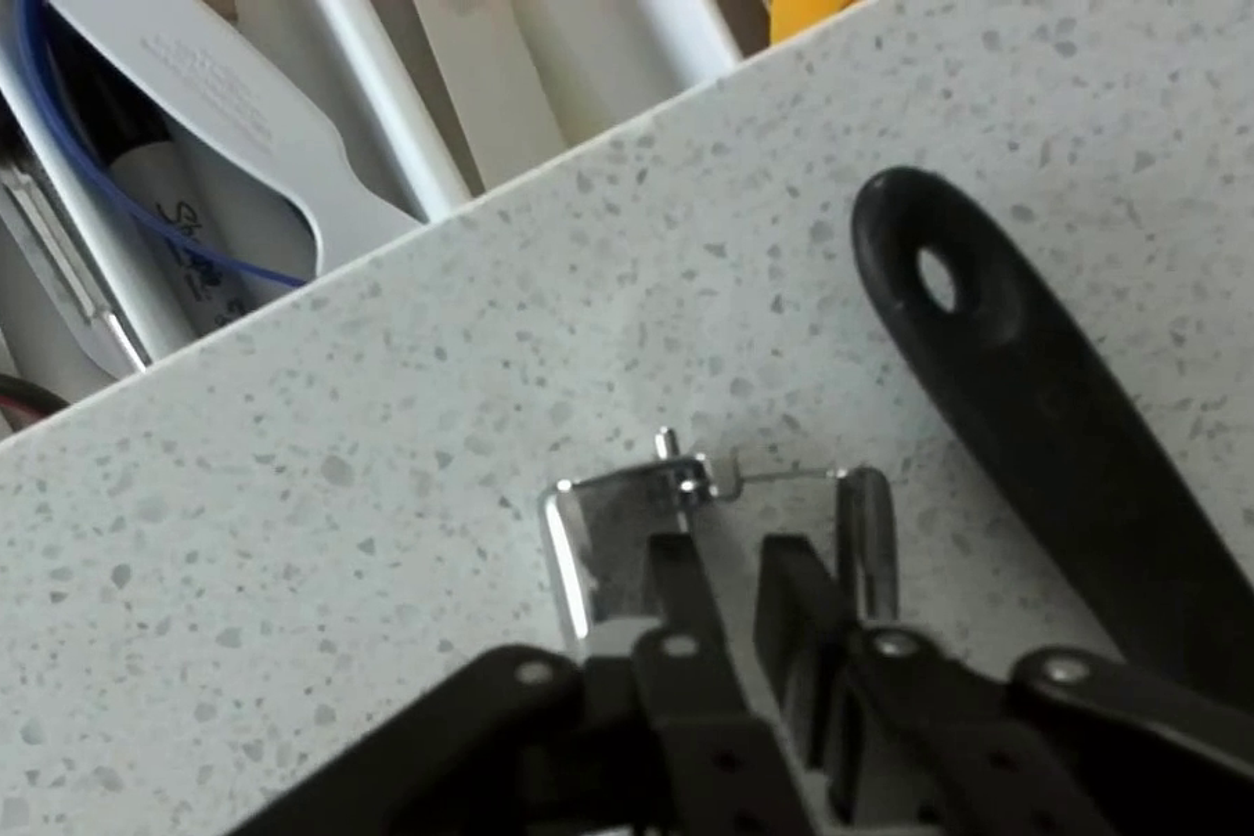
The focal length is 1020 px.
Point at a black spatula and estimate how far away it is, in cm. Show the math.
Location: (1060, 442)
Opposite edges: (1010, 505), (1138, 410)
Size in the image = √((1138 − 1010)² + (505 − 410)²) = 159 px
True size ≈ 2.6 cm
Depth = focal length × true size / size in the image = 1020 × 2.6 / 159 = 16.7 cm
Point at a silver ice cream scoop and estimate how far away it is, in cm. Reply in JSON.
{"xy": [689, 482], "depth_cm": 18.1}
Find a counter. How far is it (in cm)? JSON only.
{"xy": [204, 666], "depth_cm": 17.8}
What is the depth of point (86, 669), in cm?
17.6
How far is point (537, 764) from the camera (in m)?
0.117
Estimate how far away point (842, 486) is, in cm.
18.6
